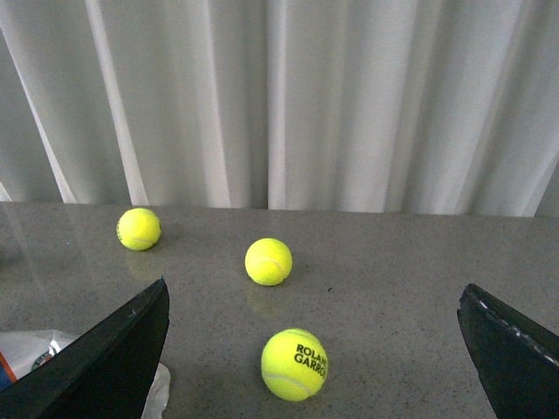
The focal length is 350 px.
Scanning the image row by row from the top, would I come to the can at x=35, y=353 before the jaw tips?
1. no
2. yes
1
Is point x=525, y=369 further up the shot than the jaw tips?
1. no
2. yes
1
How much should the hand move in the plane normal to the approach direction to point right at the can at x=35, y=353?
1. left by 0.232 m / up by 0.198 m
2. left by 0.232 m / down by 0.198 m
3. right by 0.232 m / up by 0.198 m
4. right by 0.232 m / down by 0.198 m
2
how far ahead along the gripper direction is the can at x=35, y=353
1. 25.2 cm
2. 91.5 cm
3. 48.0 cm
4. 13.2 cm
4
